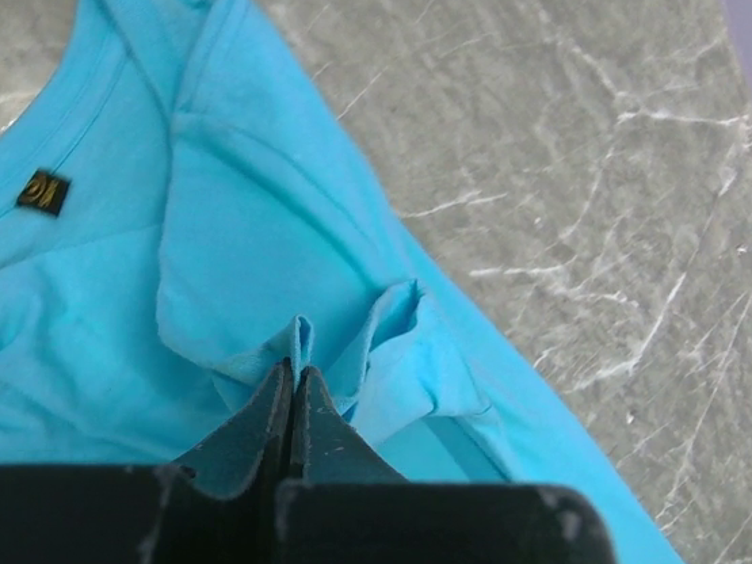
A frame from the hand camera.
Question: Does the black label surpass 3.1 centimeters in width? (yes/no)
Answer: No

